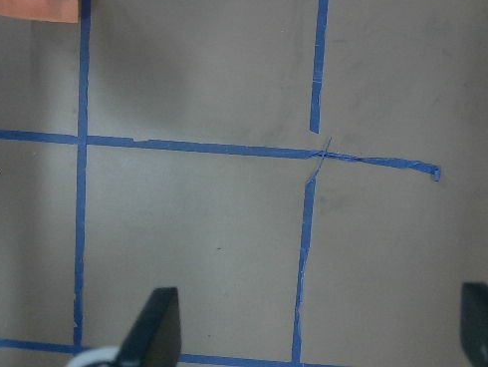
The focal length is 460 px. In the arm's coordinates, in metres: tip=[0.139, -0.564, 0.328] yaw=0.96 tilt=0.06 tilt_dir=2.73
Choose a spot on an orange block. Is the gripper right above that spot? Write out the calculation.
Orange block: pixel (60, 8)
Where the gripper would land: (301, 170)
Gap right in the picture ≈ -0.218 m
Gap up in the picture ≈ 0.163 m
Picture right, in the arm's axes = (cos(yaw), sin(yaw)) = (cos(0.96), sin(0.96)) = (0.574, 0.819)
Picture up, in the arm's axes = (-sin(yaw), cos(yaw)) = (-0.819, 0.574)
Move = gap right · picture right + gap up · picture up = -0.218 · (0.574, 0.819) + 0.163 · (-0.819, 0.574) = (-0.259, -0.085) m
Goal = tip + move = (0.139, -0.564) + (-0.259, -0.085) = (-0.120, -0.649) m
Length of the move = √((-0.259)² + (-0.085)²) = 0.273 m
Lined up (within 0.02 m)? 0.273 ≥ 0.02, so no
